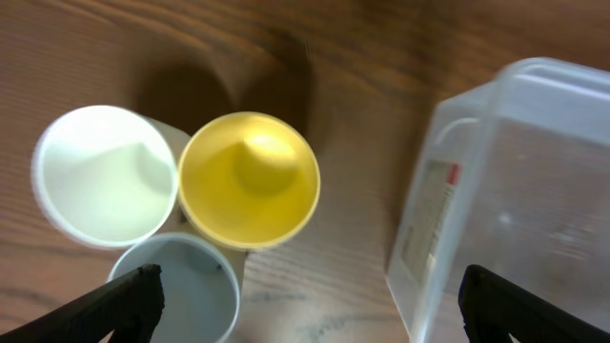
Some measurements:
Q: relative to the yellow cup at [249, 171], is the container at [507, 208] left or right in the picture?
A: Right
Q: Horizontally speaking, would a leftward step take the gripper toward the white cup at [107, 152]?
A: Yes
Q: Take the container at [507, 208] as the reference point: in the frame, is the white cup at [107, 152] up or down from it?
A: Up
